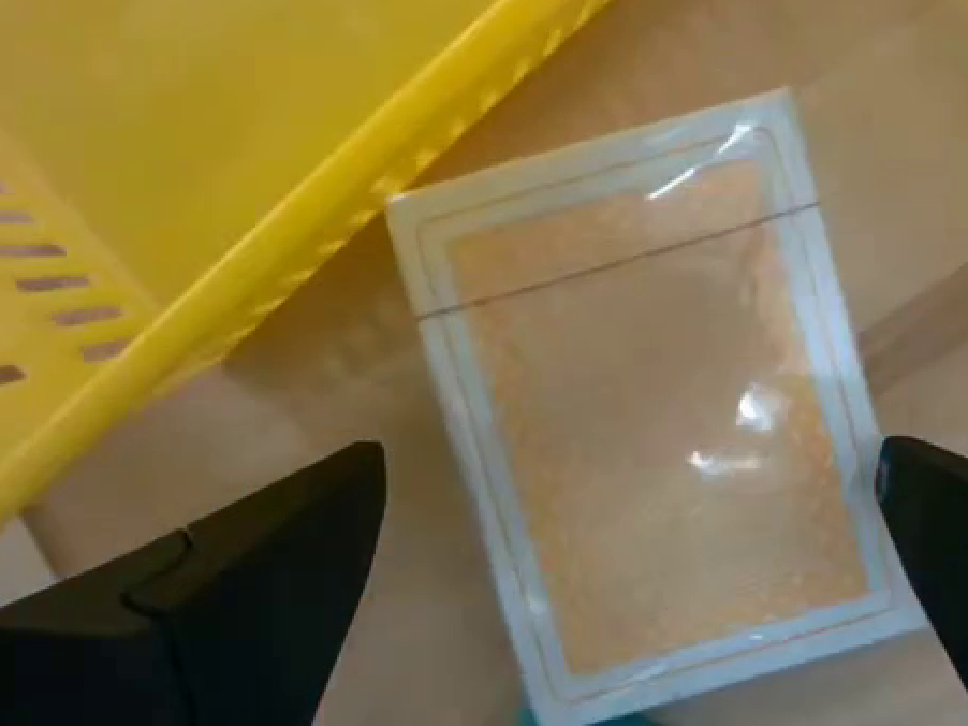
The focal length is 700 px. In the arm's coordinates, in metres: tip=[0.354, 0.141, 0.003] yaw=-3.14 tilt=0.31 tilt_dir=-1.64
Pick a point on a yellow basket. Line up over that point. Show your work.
Yellow basket: pixel (162, 112)
Spot straight below the gripper: (634, 468)
Error right in the image ≈ -0.083 m
Error up in the image ≈ 0.060 m
Image right, in the arm's axes = (cos(yaw), sin(yaw)) = (cos(-3.14), sin(-3.14)) = (-1.000, -0.002)
Image up, in the arm's axes = (-sin(yaw), cos(yaw)) = (0.002, -1.000)
Move = error right × image right + error up × image up = -0.083 × (-1.000, -0.002) + 0.060 × (0.002, -1.000) = (0.083, -0.060) m
Goal = tip + move = (0.354, 0.141) + (0.083, -0.060) = (0.437, 0.081) m
Length of the move = √(0.083² + (-0.060)²) = 0.102 m
Lined up before moving (within 0.02 m)? 0.102 ≥ 0.02, so no
